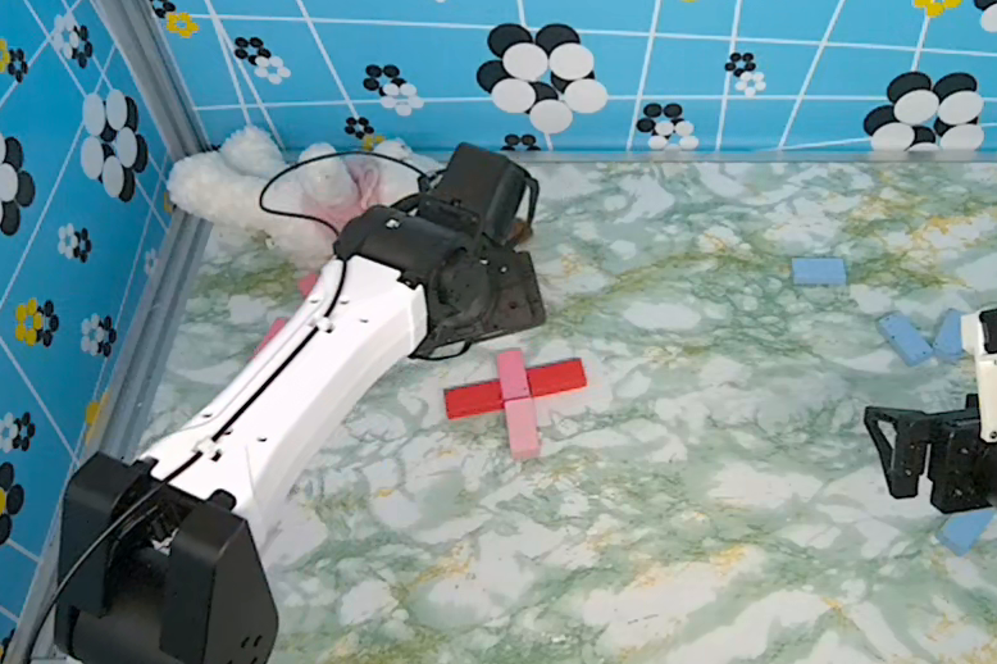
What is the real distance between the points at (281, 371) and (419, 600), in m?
0.448
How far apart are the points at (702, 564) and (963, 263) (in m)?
0.491
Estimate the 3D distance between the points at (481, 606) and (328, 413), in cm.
42.5
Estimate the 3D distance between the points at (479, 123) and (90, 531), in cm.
83.9
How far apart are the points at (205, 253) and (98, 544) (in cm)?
75.6
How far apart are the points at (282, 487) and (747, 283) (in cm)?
70.6
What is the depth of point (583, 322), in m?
1.070
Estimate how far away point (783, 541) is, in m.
0.906
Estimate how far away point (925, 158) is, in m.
1.261
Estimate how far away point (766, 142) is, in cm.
126.6
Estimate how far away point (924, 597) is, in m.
0.872
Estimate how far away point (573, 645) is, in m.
0.847
